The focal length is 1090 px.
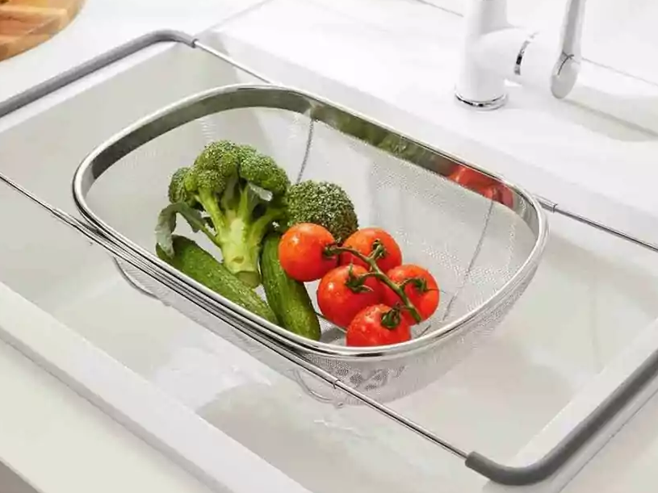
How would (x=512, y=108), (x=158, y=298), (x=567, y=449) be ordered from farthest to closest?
1. (x=512, y=108)
2. (x=158, y=298)
3. (x=567, y=449)

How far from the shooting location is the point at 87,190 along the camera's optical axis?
933 mm

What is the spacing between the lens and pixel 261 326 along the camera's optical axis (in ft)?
2.55

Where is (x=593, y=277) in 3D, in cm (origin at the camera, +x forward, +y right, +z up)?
(93, 22, -3)

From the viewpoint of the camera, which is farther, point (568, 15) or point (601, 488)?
point (568, 15)

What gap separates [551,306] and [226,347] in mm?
292

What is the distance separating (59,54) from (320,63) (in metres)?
0.27

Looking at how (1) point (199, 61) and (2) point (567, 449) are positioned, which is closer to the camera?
(2) point (567, 449)

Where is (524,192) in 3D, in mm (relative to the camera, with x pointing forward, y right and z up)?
(905, 160, 44)

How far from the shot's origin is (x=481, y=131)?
3.37 ft

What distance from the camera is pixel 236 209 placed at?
3.09ft

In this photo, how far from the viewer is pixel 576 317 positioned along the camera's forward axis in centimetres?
94

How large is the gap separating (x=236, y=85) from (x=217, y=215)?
0.17m

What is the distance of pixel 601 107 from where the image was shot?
1.05m

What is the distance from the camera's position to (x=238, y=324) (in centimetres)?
79

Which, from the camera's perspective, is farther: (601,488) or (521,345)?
(521,345)

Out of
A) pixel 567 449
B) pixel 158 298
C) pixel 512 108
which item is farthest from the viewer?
pixel 512 108

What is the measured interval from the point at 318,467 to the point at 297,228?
0.19m

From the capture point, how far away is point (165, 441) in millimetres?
683

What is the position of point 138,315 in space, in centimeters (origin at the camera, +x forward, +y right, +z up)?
(103, -18, -7)

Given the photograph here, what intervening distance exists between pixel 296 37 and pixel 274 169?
0.27 metres

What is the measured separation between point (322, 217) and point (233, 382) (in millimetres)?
173

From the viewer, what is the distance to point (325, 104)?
1024 millimetres
